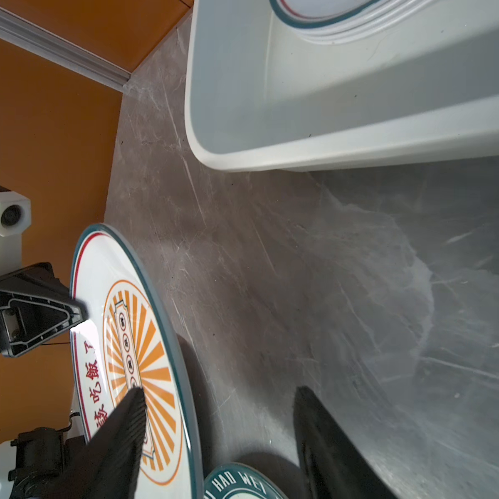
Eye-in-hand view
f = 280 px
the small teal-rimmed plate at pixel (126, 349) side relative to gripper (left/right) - Left.
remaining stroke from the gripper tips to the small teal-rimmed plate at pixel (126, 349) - 78 millimetres.
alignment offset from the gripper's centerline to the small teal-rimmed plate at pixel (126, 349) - Left 61 millimetres, down 59 millimetres.
